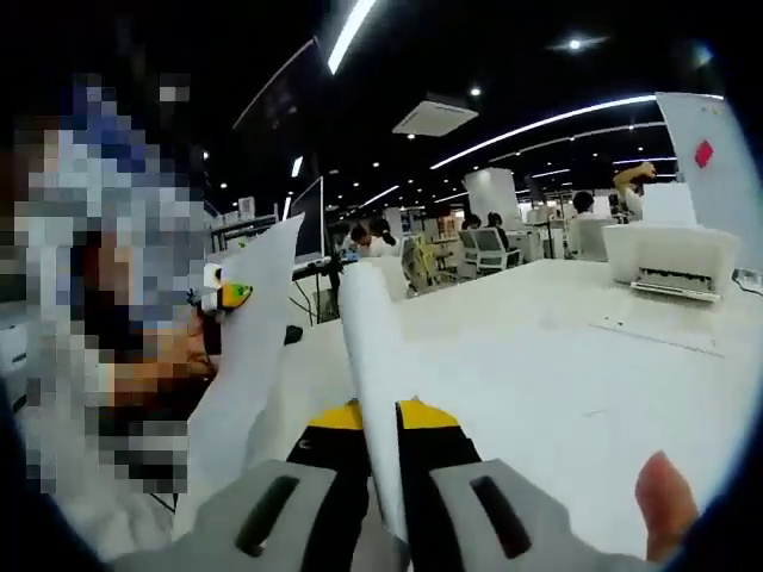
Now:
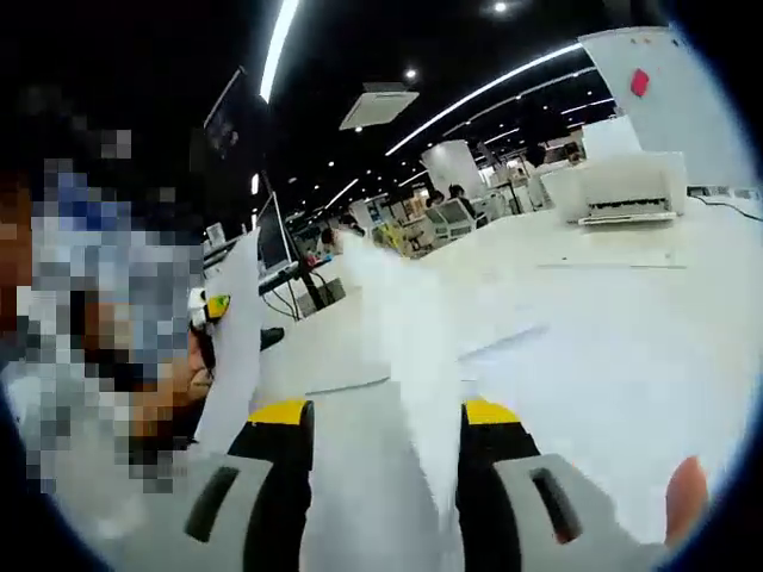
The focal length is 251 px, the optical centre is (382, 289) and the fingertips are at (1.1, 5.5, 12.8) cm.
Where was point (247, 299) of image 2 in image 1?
[273, 292]
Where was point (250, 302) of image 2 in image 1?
[278, 295]
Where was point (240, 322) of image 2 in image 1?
[258, 320]
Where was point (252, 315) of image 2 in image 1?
[279, 311]
